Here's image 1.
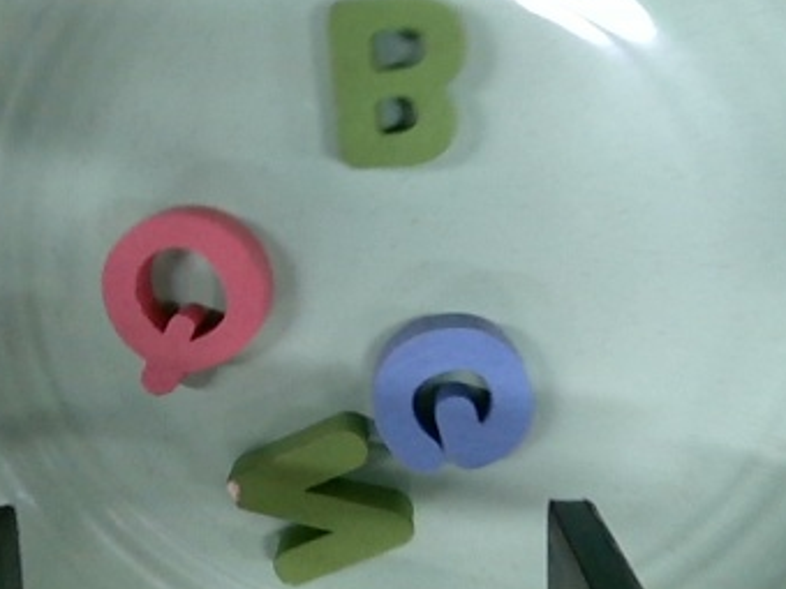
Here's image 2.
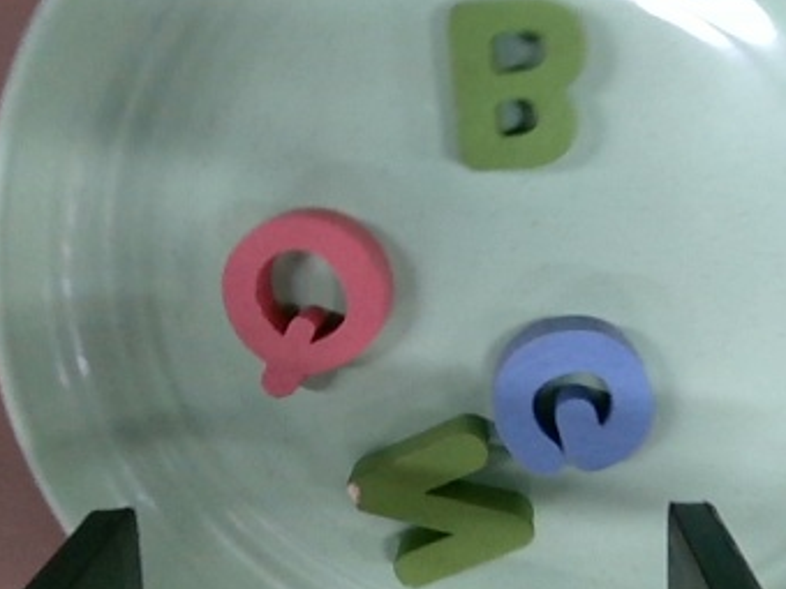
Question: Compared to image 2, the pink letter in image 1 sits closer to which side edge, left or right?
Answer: left

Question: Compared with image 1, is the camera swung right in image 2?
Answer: no

